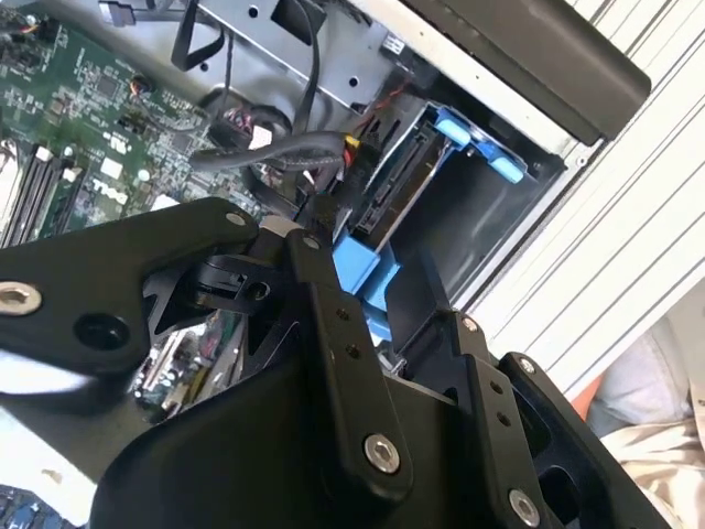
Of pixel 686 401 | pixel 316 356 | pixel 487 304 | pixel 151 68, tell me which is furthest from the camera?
pixel 686 401

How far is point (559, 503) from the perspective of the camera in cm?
9.4

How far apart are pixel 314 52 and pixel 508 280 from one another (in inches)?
11.14

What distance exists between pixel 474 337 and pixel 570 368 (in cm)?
41.1

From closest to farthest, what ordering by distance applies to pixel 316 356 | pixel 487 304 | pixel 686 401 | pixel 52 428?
pixel 52 428, pixel 316 356, pixel 487 304, pixel 686 401

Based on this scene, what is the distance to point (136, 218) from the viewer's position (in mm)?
89

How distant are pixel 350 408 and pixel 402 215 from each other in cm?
15.8

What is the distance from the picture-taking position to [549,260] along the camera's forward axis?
1.335 feet

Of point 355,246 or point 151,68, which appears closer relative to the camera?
point 355,246

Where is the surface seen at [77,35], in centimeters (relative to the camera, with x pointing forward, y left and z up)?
(28.9, 18.4, 15.3)

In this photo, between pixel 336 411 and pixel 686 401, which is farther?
pixel 686 401

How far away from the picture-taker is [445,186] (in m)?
0.303

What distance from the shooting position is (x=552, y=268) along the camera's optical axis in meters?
0.413

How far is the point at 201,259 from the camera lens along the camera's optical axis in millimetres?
96

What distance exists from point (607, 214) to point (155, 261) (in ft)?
1.351

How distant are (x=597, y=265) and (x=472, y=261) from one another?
24.6cm

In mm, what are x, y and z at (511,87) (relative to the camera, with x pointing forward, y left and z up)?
(175, -65, 71)

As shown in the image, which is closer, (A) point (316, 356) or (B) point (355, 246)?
(A) point (316, 356)

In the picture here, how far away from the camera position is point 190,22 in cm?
22.0

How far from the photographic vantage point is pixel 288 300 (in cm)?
10.2

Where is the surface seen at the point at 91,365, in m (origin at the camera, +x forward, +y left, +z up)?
(0.059, 0.035, -0.014)

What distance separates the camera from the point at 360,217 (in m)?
0.215

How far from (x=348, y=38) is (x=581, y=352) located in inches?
15.62
